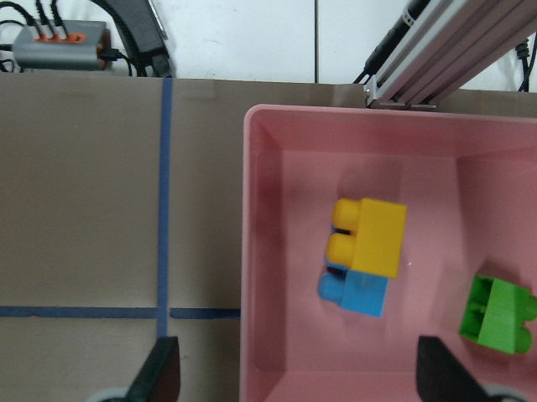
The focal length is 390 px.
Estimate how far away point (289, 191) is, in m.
0.381
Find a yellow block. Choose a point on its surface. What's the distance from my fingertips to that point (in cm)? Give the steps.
Where the fingertips would meet: pixel (300, 341), depth ≈ 16.0 cm
Yellow block: pixel (370, 250), depth ≈ 31.5 cm
Forward = object depth - fingertip depth = 31.5 - 16.0 = 15.5 cm
Right of the fingertips ≈ 6.8 cm
Down from the fingertips ≈ -1.8 cm
Total distance = sqrt(forward^2 + right^2 + down^2) = sqrt(15.5^2 + 6.8^2 + (-1.8)^2) = 17.0 cm
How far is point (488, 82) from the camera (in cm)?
46.0
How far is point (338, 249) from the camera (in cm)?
32.0
